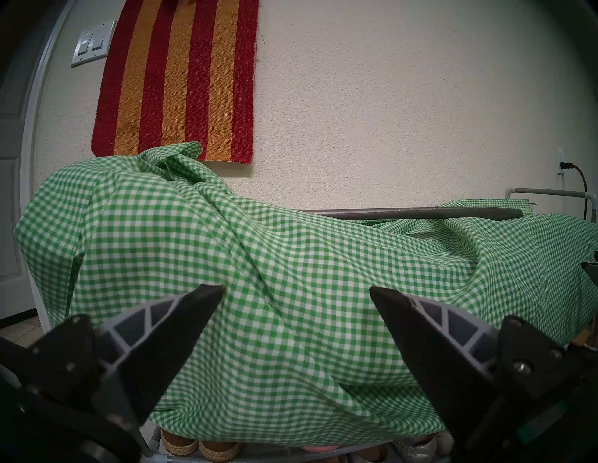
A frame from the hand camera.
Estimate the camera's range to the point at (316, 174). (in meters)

~0.509 metres

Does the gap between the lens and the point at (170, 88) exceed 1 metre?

No

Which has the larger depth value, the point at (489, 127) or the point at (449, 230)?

The point at (489, 127)

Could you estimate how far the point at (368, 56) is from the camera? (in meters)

~0.489 metres

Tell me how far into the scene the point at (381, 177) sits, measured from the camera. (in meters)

~0.532 metres

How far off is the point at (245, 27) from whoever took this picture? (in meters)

~0.435 metres

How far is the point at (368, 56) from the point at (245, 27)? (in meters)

~0.291 metres

